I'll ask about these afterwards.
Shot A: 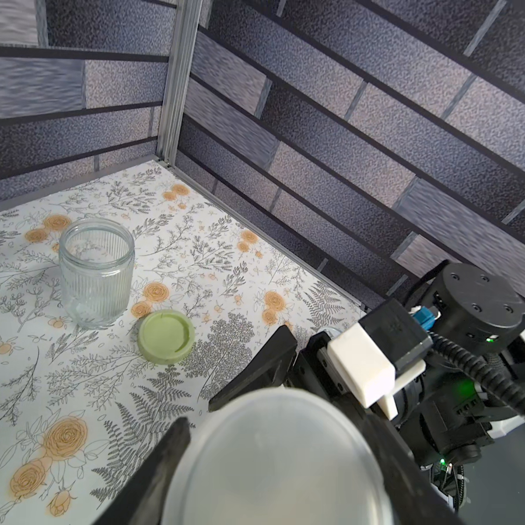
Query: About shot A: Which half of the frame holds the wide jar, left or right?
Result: left
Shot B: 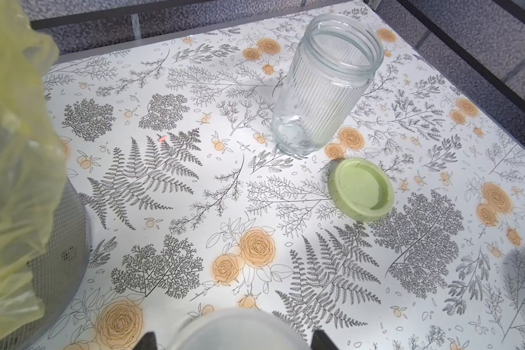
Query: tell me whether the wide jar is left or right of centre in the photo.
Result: right
